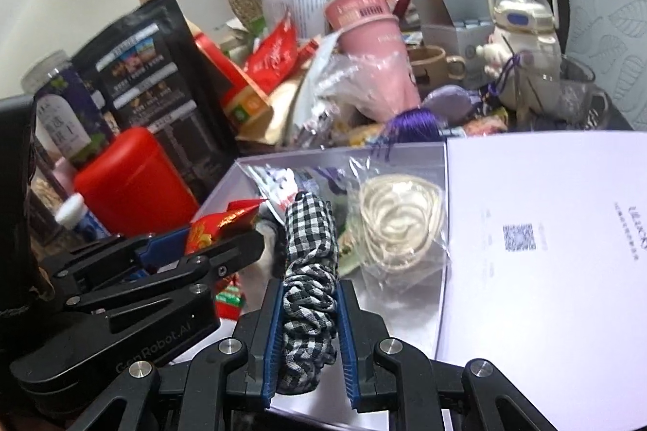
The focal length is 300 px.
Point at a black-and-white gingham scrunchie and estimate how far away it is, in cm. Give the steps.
Position in the image: (309, 266)
Edge pixels: (283, 292), (335, 295)
Span in pixels = √((335 − 283)² + (295 − 292)²) = 52 px
Actual span ≈ 2.0 cm
Distance = focal length × actual span ÷ span in pixels = 300 × 2.0 ÷ 52 = 11.5 cm
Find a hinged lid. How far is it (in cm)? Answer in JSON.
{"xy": [560, 242], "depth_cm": 12.1}
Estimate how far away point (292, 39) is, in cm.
35.8
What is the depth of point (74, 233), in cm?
19.8
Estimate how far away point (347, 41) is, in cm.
29.4
